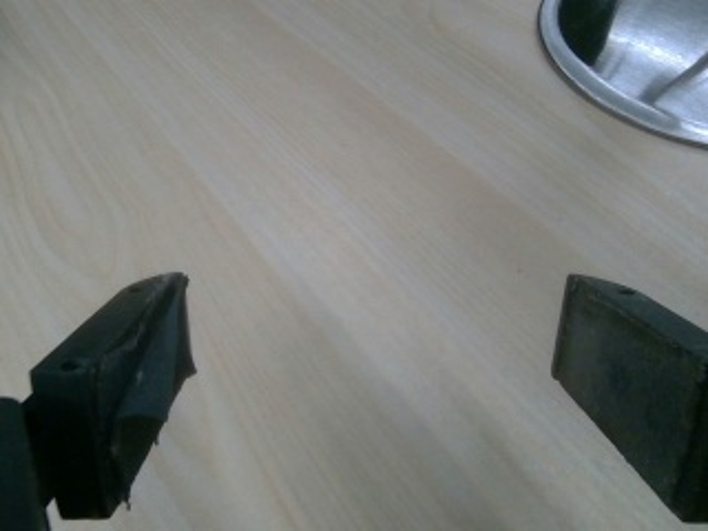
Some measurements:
Q1. Is the point at (370, 430) further back in the scene than the point at (454, 65)?
[A] Yes [B] No
A1. B

Q2. Is the point at (330, 443) farther from the camera than the point at (109, 98)?
[A] Yes [B] No
A2. B

Q3. Camera distance of the point at (215, 273)?
[A] 6 inches [B] 2 inches [C] 4 inches
A3. A

